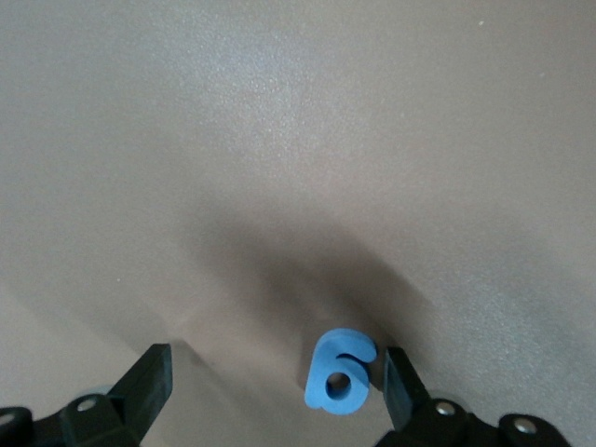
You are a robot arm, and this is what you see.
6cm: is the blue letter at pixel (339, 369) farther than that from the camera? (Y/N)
Y
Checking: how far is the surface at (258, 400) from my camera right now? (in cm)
15.2cm
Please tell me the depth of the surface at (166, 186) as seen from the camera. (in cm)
14.4cm
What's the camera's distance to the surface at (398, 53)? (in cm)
12.9cm
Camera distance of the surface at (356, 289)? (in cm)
14.2cm
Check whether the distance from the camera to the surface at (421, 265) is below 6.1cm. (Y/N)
N
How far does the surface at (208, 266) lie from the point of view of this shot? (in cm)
14.7cm
